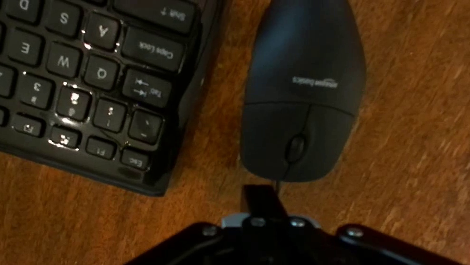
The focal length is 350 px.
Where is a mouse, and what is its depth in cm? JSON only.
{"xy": [303, 75], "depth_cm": 16.7}
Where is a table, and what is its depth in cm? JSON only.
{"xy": [43, 236], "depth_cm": 22.3}
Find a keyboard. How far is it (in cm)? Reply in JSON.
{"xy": [76, 61], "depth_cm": 16.9}
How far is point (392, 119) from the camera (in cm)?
20.5
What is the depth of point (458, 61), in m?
0.195
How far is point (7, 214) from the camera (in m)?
0.218
